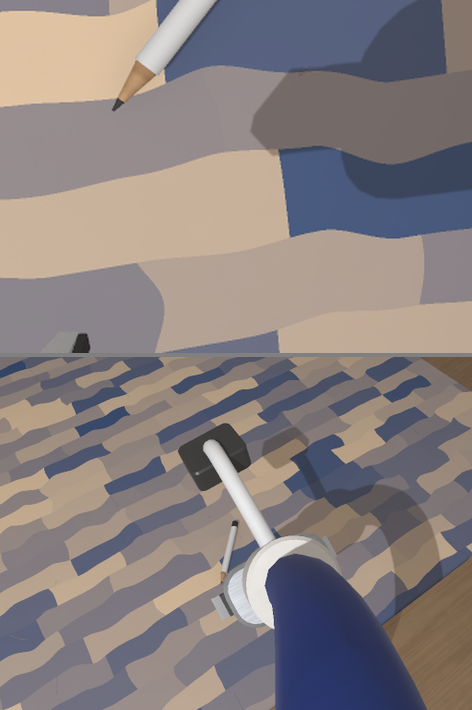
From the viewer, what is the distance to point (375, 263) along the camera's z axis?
22.1 centimetres

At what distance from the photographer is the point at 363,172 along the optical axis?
21.4 cm

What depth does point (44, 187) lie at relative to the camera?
0.204 meters

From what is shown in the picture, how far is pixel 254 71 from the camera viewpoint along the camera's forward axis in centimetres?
20.4

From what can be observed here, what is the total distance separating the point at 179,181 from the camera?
0.684 ft

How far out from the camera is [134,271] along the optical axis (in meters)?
0.212

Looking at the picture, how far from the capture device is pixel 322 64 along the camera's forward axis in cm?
20.6

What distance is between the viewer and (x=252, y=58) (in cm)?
20.3
